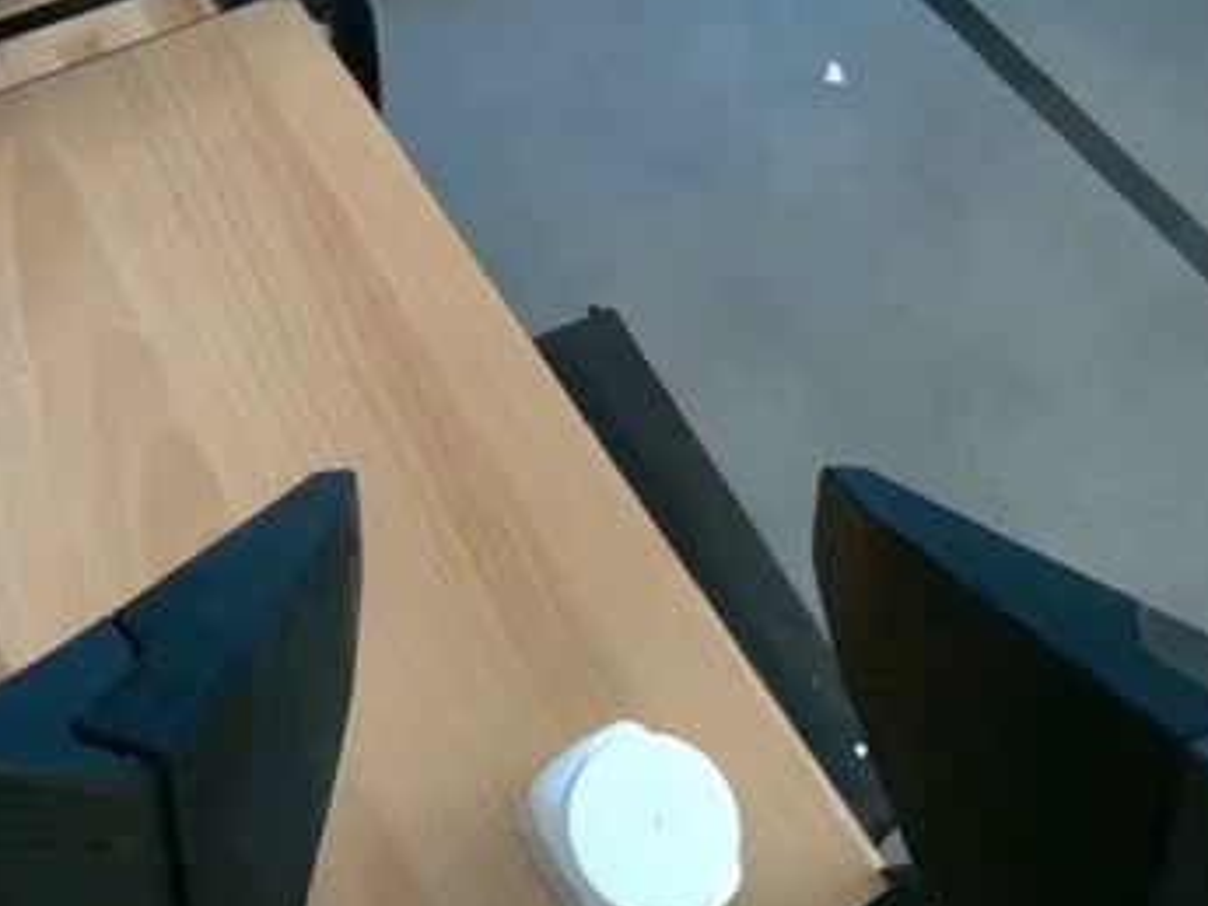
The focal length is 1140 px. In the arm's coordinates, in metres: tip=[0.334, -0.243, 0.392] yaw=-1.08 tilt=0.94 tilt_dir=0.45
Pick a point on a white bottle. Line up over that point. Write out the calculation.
White bottle: at (635, 827)
Where the gripper would land: (490, 865)
Gap right in the image ≈ 0.028 m
Gap up in the image ≈ -0.003 m
Image right, in the arm's axes = (cos(yaw), sin(yaw)) = (cos(-1.08), sin(-1.08)) = (0.471, -0.882)
Image up, in the arm's axes = (-sin(yaw), cos(yaw)) = (0.882, 0.471)
Move = gap right × image right + gap up × image up = 0.028 × (0.471, -0.882) + (-0.003) × (0.882, 0.471) = (0.011, -0.026) m
Goal = tip + move = (0.334, -0.243) + (0.011, -0.026) = (0.345, -0.269) m
Length of the move = √(0.011² + (-0.026)²) = 0.028 m
Already lined up (within 0.02 m)? 0.028 ≥ 0.02, so no
